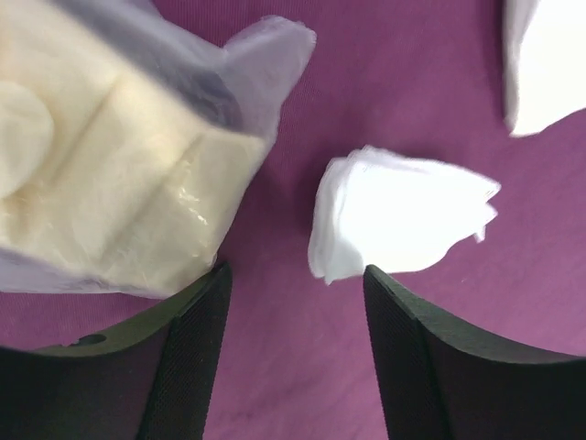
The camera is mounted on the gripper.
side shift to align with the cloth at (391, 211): right: 0.037 m
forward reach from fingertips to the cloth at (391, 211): 0.013 m
